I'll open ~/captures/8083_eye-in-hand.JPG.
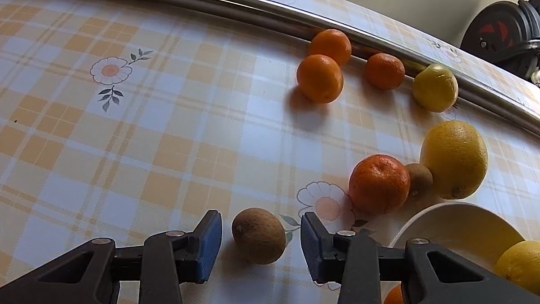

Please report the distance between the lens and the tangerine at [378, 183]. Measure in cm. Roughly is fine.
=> around 19 cm
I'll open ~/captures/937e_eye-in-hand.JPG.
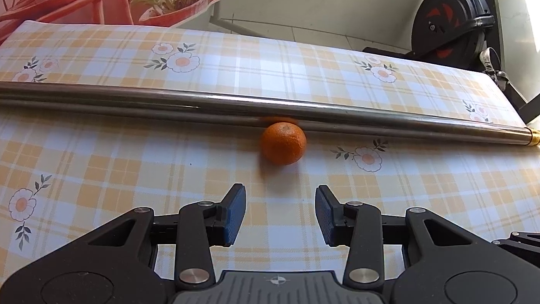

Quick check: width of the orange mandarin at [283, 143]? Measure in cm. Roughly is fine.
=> around 4 cm
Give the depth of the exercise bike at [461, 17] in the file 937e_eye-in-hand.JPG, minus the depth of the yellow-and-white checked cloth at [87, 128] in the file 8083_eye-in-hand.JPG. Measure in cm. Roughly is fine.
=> 75 cm
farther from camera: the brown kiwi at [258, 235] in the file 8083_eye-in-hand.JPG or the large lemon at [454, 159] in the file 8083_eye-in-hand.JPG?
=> the large lemon
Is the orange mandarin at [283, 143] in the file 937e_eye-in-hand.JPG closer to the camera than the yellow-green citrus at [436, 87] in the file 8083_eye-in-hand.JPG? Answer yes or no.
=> yes
